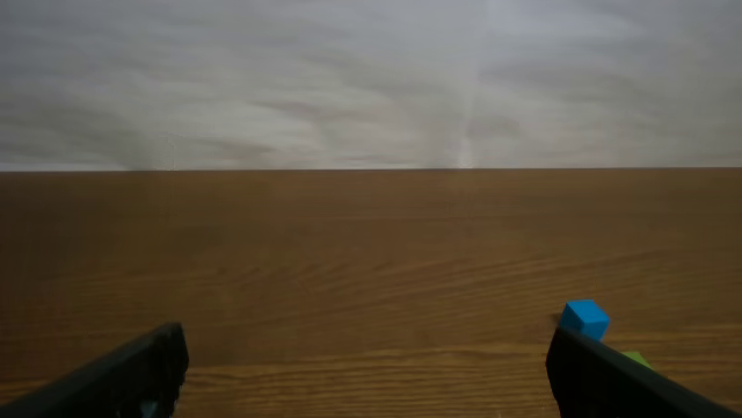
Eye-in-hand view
The blue cube at column 586, row 319 is positioned to the gripper's right.
The gripper's remaining advance to be level with the blue cube at column 586, row 319 is 7.4 inches.
